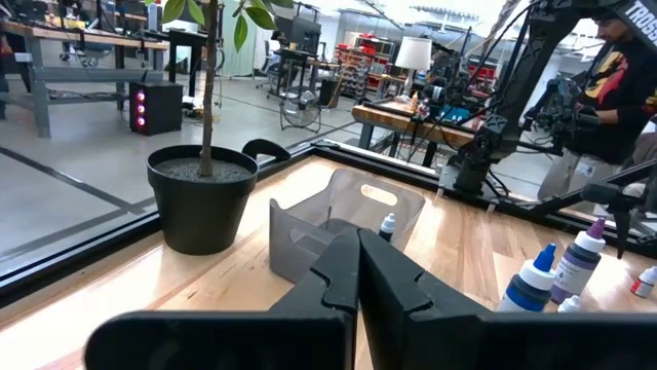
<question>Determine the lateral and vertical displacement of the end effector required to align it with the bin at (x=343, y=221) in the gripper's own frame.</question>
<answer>right 0.8 centimeters, down 17.5 centimeters</answer>
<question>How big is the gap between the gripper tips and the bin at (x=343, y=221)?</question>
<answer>~42.4 centimeters</answer>
